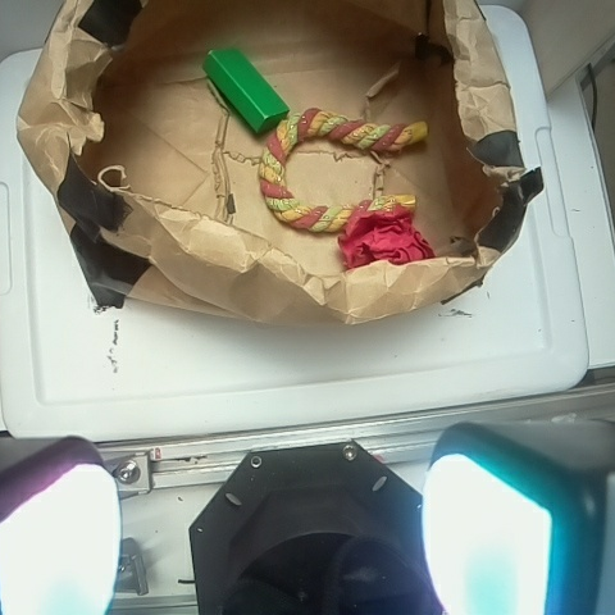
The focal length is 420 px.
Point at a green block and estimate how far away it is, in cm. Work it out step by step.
Pixel: (245, 89)
Endpoints: (211, 50), (275, 126)
Apparent span = √((275 - 211)² + (126 - 50)²) = 99 px
Actual span ≈ 6.9 cm
Depth = focal length × actual span / apparent span = 420 × 6.9 / 99 = 29.3 cm
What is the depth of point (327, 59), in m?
0.29
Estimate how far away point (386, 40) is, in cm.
28.6
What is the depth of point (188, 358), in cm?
27.2
